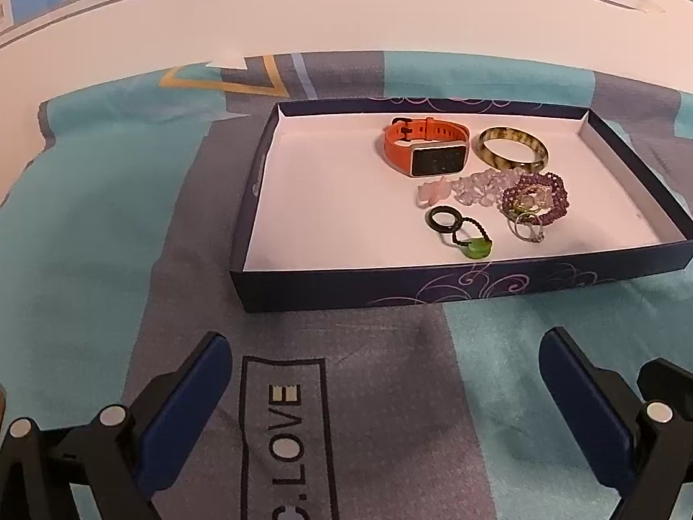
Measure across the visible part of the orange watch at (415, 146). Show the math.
True span ~ 6.1 cm
Edges: (383, 146), (468, 148)
Span in the image = sqrt((468 - 383)**2 + (148 - 146)**2) = 85 px
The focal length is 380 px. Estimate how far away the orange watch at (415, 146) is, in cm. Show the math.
Depth = focal length * true span / span in the image = 380 * 6.1 / 85 = 27.3 cm
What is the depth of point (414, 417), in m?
0.152
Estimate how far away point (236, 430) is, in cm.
14.0
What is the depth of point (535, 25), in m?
0.359
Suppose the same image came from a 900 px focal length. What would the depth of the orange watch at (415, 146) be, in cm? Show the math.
Depth = focal length * true span / span in the image = 900 * 6.1 / 85 = 64.6 cm
